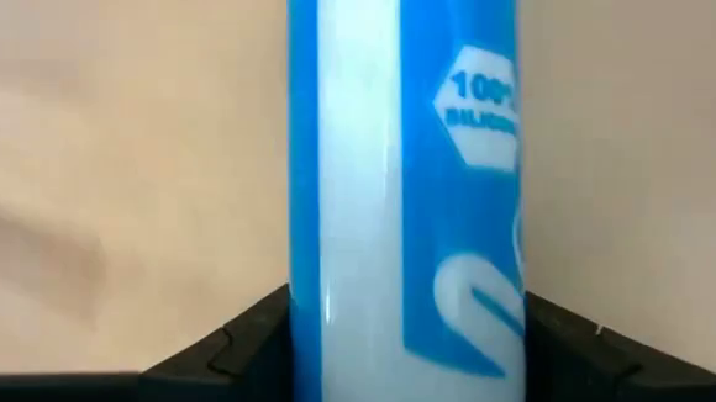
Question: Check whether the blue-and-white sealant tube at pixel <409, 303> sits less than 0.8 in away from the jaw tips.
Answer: No

